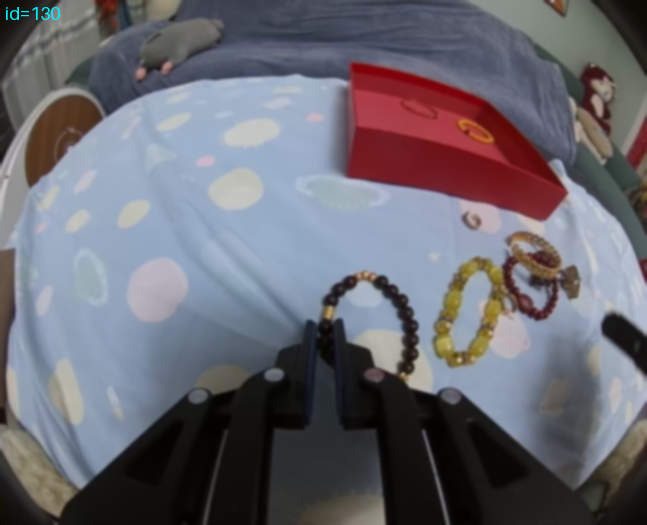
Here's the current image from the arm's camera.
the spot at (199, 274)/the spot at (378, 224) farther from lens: The spot at (378, 224)
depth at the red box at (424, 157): 16.7 cm
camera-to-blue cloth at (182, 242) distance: 14.9 cm
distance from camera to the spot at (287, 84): 32.1 cm
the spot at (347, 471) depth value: 8.8 cm
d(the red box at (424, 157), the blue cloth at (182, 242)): 18.6 cm
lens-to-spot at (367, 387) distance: 7.2 cm
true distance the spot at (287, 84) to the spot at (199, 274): 34.5 cm
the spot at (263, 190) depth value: 18.0 cm
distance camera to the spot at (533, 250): 17.4 cm
